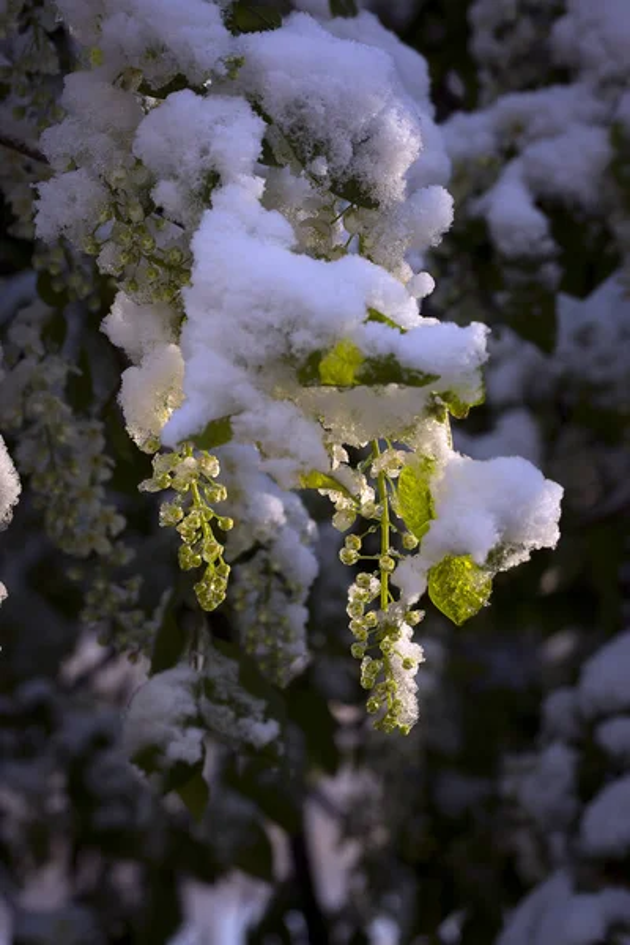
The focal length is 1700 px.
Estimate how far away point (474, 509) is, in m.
0.642
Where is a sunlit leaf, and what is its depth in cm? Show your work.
Position in the image: (459, 588)
Opposite edges: (449, 555), (468, 619)
Size in pixels = √((468 - 449)² + (619 - 555)²) = 67 px
Physical size ≈ 2.6 cm
Distance from the camera = focal length · physical size / size in pixels = 1700 · 2.6 / 67 = 66.0 cm
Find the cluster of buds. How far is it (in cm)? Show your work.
Position in the image: (194, 517)
Opposite edges: (178, 452), (216, 607)
Size in pixels = √((216 - 178)² + (607 - 452)²) = 160 px
Physical size ≈ 6.3 cm
Distance from the camera = focal length · physical size / size in pixels = 1700 · 6.3 / 160 = 66.9 cm
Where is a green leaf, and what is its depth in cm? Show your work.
Position in the image: (358, 369)
Opposite edges: (303, 366), (437, 375)
Size in pixels = √((437 - 303)² + (375 - 366)²) = 134 px
Physical size ≈ 4.7 cm
Distance from the camera = focal length · physical size / size in pixels = 1700 · 4.7 / 134 = 59.6 cm
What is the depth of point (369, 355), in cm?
59.1
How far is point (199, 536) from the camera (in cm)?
69.0
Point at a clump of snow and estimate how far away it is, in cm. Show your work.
Position in the image: (493, 511)
Opposite edges: (435, 518), (559, 501)
Size in pixels = √((559 - 435)² + (518 - 501)²) = 125 px
Physical size ≈ 4.8 cm
Distance from the camera = focal length · physical size / size in pixels = 1700 · 4.8 / 125 = 65.3 cm
